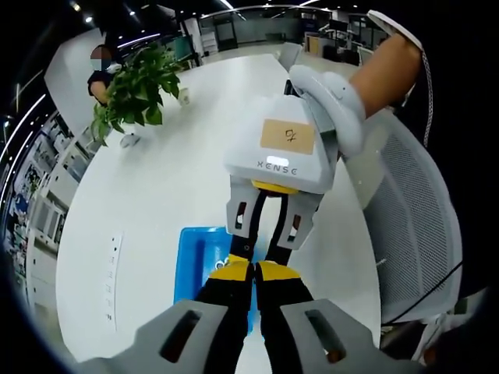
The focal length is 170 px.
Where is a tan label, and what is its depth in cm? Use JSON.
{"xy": [293, 136], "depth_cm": 7.5}
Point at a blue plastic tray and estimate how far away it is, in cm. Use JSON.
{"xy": [203, 245], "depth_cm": 28.6}
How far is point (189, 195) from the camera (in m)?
0.358
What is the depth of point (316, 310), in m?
0.048
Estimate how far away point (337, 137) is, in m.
0.080
